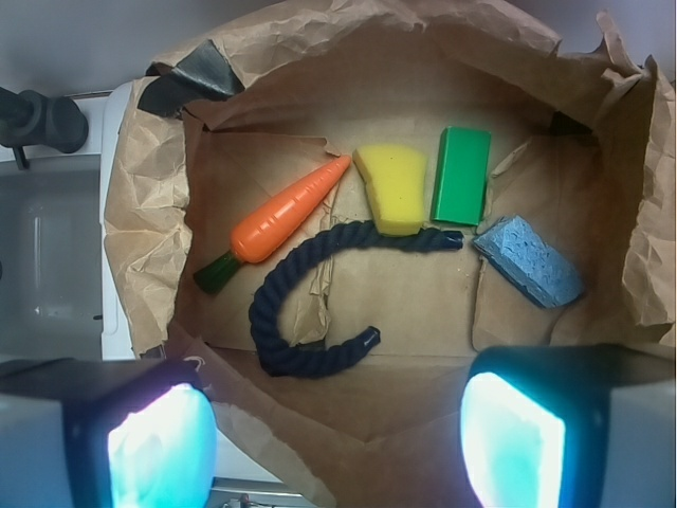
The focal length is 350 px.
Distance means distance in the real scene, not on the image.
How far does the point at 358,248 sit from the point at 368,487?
0.142m

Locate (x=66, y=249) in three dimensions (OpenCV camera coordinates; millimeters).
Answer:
(-257, -10, 336)

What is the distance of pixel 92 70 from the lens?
0.239 metres

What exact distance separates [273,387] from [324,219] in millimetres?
111

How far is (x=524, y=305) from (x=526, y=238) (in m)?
0.047

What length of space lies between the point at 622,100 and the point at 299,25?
5.49 inches

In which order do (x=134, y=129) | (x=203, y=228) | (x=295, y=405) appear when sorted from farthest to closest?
(x=203, y=228)
(x=295, y=405)
(x=134, y=129)

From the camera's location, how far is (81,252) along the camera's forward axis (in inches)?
13.21

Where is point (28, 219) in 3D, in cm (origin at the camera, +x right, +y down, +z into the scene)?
(-29.6, -4.0, 32.9)

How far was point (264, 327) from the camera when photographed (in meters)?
0.217

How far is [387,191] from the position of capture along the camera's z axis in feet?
0.660

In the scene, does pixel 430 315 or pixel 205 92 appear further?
pixel 430 315

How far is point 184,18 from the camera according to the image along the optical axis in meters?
0.197

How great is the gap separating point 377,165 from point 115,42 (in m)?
0.189

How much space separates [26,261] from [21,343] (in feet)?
0.269

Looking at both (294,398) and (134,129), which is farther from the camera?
(294,398)

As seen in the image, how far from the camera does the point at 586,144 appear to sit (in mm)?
203

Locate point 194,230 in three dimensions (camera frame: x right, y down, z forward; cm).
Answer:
(-9.0, -2.0, 24.4)

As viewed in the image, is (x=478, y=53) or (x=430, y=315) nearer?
(x=478, y=53)

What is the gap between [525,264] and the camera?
0.681ft

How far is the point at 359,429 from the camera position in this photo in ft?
0.597

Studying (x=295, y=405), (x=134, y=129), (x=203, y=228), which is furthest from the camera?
(x=203, y=228)

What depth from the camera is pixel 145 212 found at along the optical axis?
141mm
